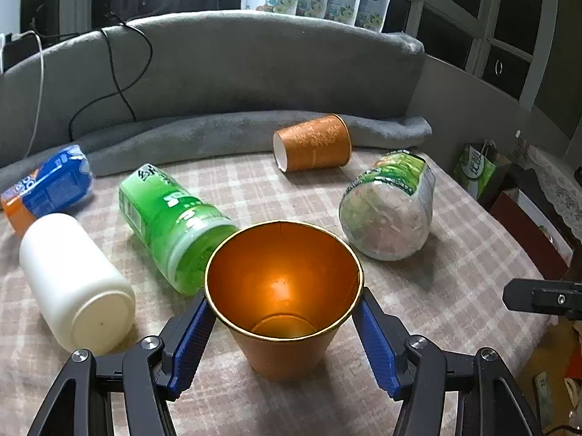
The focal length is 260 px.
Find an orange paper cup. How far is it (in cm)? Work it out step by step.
Position in the image: (316, 143)
Edge pixels: (306, 121), (317, 168)
Size in pixels = √((317 - 306)² + (168 - 121)²) = 48 px
Actual size ≈ 6.0 cm
Distance = focal length × actual size / size in pixels = 260 × 6.0 / 48 = 32.5 cm
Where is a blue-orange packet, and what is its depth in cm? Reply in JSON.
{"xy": [64, 179], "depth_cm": 20.7}
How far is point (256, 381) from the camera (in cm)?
15.1
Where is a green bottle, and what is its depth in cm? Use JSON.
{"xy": [181, 230], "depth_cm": 16.0}
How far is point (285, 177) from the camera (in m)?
0.32
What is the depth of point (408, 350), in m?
0.07
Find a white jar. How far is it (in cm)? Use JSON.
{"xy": [85, 300], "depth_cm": 11.2}
